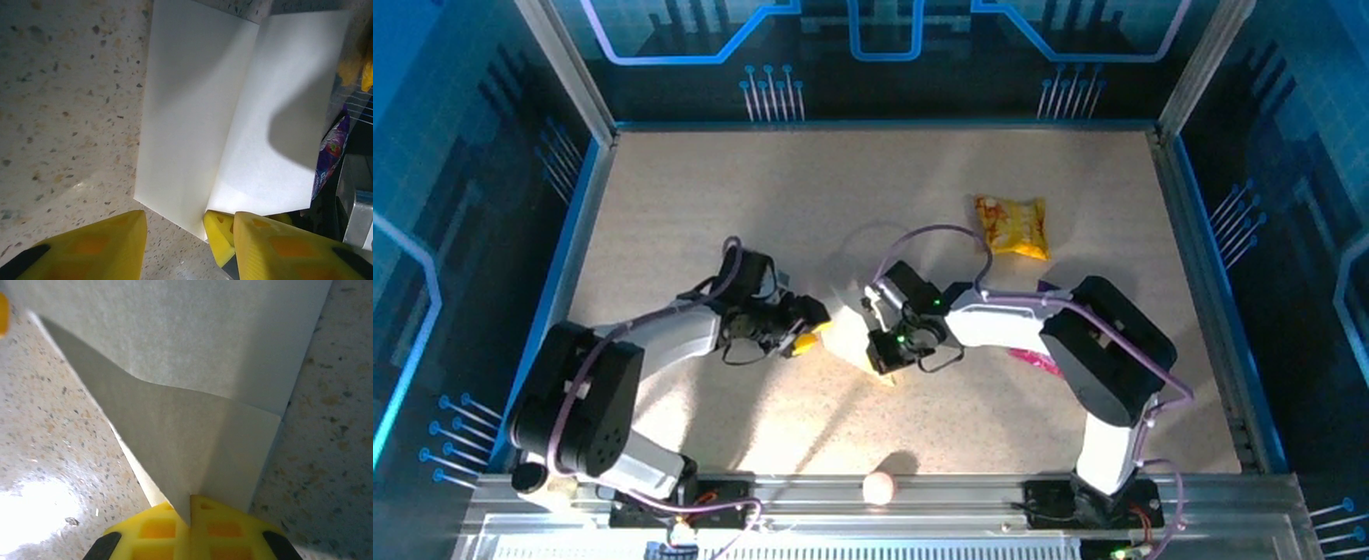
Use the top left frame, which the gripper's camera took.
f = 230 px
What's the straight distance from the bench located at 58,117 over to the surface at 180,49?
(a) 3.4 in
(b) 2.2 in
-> b
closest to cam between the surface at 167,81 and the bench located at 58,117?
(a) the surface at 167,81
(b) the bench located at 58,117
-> b
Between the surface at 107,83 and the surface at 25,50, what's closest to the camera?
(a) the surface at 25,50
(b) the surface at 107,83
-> a
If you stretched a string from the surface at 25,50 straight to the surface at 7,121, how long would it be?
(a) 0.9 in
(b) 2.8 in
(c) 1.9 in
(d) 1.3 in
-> a
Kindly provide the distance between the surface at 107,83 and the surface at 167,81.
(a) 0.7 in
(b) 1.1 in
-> b
